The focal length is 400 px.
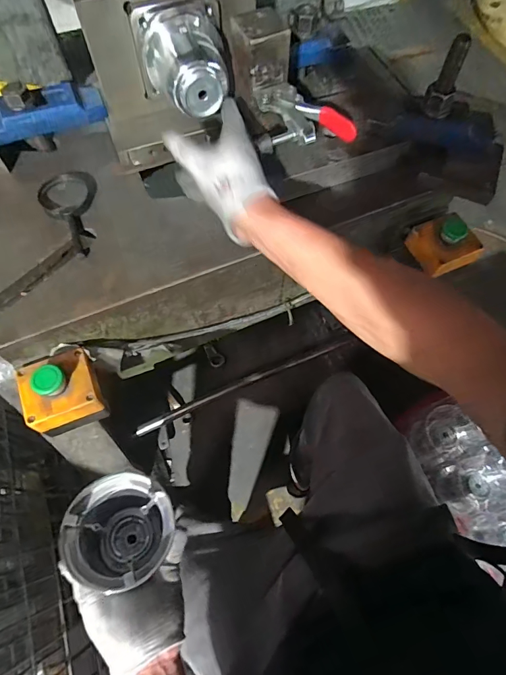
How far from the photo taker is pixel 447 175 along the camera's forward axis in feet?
1.705

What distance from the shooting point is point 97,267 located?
47.0cm

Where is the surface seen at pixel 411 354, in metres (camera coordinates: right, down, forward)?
(0.143, 0.015, 0.355)

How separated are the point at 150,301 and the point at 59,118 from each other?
25.4 centimetres

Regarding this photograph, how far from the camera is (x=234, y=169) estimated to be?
36.9 cm

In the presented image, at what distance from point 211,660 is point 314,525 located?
0.202 metres

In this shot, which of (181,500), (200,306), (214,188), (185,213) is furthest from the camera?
(181,500)

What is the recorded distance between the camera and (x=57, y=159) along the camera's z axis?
21.53 inches

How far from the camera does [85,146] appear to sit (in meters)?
0.553

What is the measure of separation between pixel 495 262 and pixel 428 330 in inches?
48.63

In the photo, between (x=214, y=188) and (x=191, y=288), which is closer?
(x=214, y=188)

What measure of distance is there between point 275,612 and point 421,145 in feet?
1.954

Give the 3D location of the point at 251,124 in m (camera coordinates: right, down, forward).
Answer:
(-0.002, -0.263, 0.494)

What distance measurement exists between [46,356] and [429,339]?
0.415 m

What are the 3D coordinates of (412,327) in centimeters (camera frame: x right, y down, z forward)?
(13.9, -0.8, 34.4)

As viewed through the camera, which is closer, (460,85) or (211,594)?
(211,594)

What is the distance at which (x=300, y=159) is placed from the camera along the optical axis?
1.615 feet

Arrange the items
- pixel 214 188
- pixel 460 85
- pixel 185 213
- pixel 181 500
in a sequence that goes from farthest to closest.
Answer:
pixel 460 85 > pixel 181 500 > pixel 185 213 > pixel 214 188

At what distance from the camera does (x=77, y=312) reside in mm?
444

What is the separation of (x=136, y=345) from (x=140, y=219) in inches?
6.45

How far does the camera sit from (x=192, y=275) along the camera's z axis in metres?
0.472

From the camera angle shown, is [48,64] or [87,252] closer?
[87,252]

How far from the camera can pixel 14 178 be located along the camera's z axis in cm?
52.4
